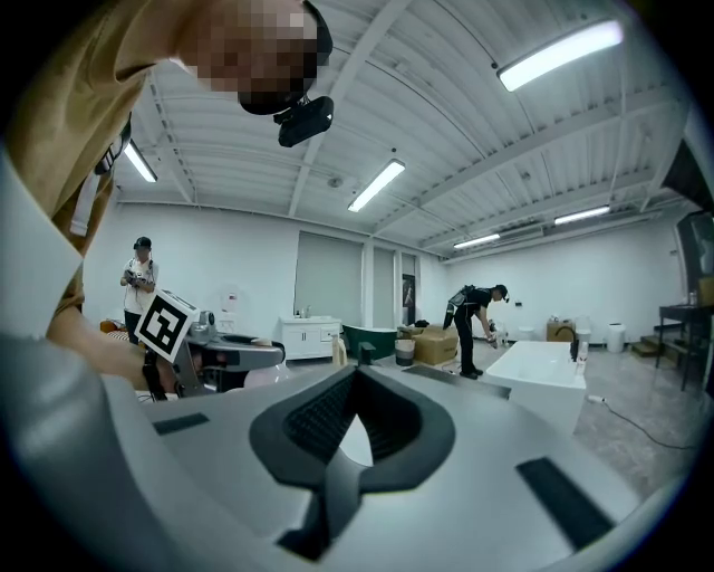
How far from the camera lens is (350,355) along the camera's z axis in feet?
9.914

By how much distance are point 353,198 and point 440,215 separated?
175.4 cm

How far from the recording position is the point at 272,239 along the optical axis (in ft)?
9.563

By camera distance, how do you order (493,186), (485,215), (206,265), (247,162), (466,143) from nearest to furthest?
1. (466,143)
2. (247,162)
3. (493,186)
4. (206,265)
5. (485,215)

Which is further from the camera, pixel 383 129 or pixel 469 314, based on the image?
pixel 469 314

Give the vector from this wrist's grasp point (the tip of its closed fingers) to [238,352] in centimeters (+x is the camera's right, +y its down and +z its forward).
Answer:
(-14.0, 3.2, 7.0)

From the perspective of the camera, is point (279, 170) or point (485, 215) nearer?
point (279, 170)

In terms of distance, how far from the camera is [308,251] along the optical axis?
324.7 cm

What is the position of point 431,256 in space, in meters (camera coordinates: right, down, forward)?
(2.194, -0.812, 4.676)

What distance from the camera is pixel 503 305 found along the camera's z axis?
3.375 meters

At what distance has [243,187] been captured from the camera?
2.188 meters

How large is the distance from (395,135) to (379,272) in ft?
9.597

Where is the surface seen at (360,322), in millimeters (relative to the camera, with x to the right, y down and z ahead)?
(98, 846, 3661)

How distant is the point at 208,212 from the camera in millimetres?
2388

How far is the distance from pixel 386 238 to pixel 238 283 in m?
3.255

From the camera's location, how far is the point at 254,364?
186mm

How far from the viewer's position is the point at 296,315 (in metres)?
3.002

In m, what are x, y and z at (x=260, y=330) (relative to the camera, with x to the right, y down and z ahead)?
(-1.693, 0.813, 2.688)

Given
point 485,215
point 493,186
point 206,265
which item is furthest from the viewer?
point 485,215

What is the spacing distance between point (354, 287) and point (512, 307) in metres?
3.865

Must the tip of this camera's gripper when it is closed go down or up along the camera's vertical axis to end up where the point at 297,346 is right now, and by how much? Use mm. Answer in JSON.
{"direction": "down", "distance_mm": 941}

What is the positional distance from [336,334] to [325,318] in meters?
0.335

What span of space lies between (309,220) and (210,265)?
199.6cm

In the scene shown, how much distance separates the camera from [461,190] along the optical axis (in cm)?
223.0

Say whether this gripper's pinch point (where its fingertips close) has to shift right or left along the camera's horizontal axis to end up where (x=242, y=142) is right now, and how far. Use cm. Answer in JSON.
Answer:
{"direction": "left", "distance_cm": 131.5}

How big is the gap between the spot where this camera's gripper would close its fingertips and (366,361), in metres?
0.528
